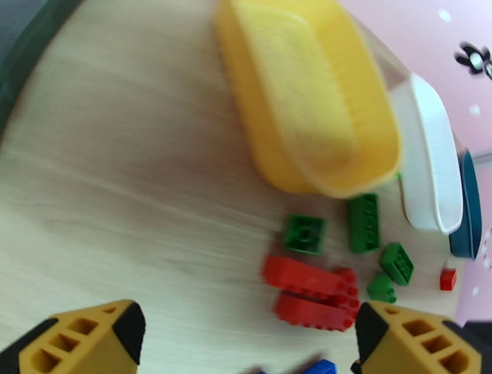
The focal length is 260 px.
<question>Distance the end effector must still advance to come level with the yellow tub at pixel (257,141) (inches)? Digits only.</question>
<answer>5.5</answer>
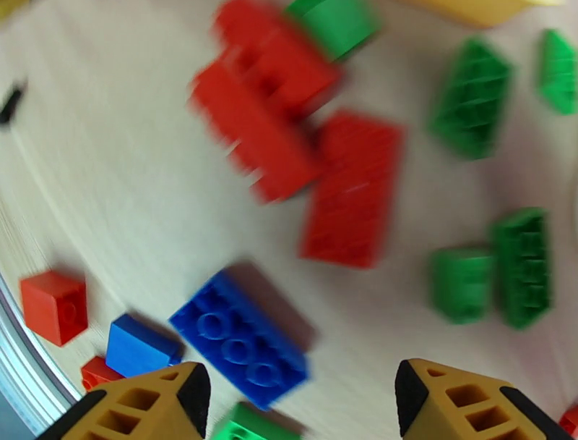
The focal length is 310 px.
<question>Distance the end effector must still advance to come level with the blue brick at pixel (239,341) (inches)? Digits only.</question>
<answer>1.3</answer>
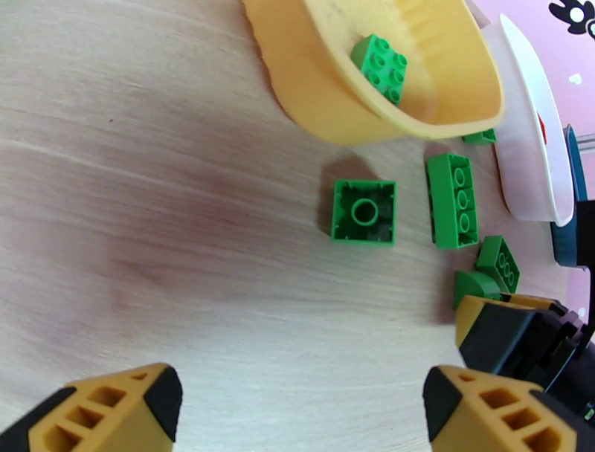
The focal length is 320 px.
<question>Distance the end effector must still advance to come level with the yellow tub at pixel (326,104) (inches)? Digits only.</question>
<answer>2.9</answer>
